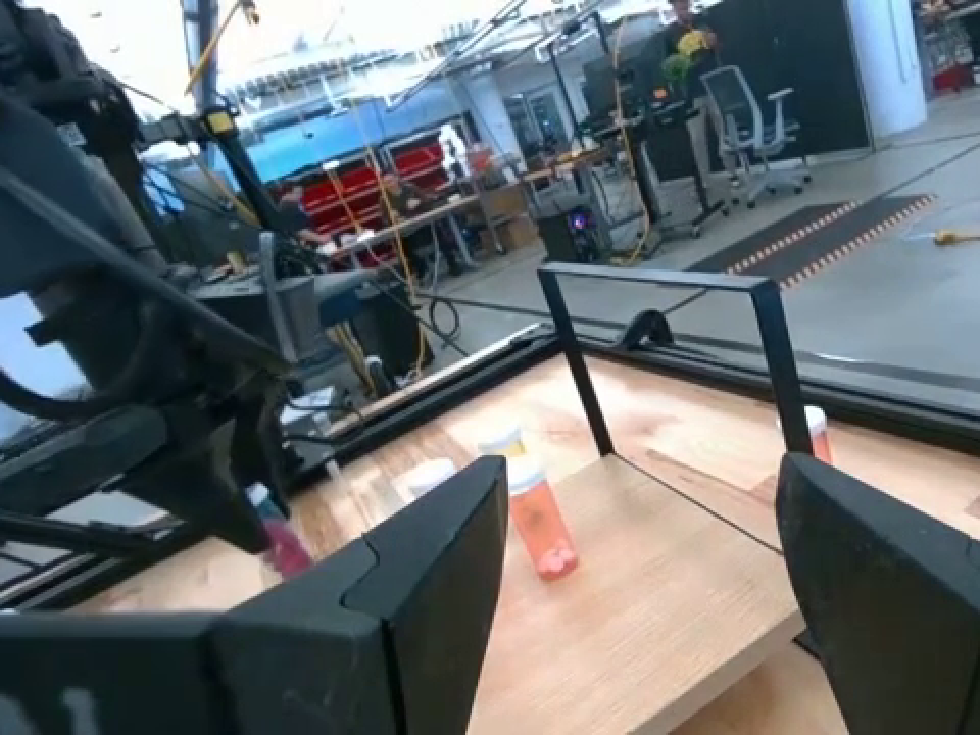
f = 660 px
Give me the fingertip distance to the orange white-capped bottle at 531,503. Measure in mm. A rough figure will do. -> around 249 mm
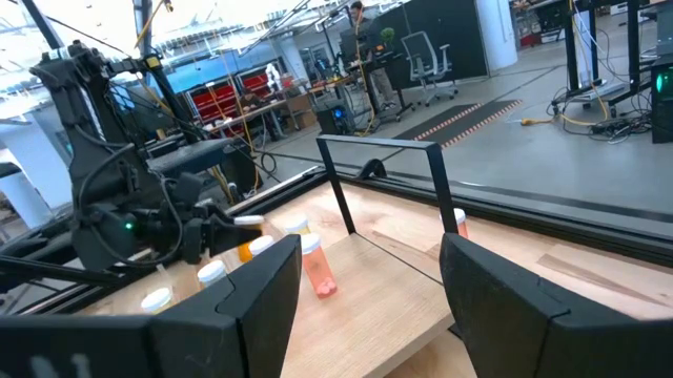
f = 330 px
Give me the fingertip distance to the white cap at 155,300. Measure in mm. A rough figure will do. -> around 329 mm
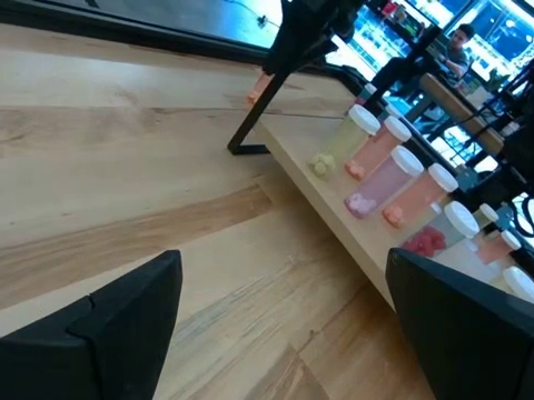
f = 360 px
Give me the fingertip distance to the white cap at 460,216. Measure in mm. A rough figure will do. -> around 193 mm
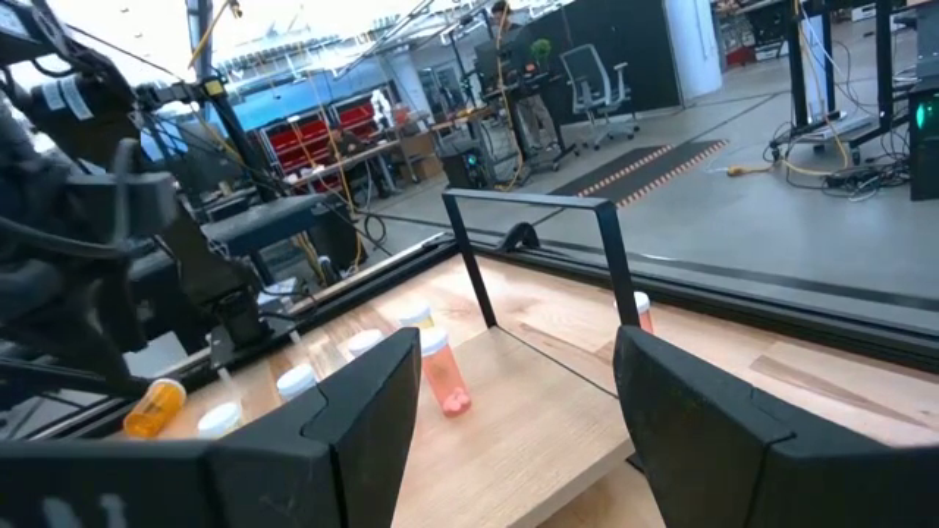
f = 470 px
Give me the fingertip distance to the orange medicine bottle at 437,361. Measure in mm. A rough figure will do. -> around 248 mm
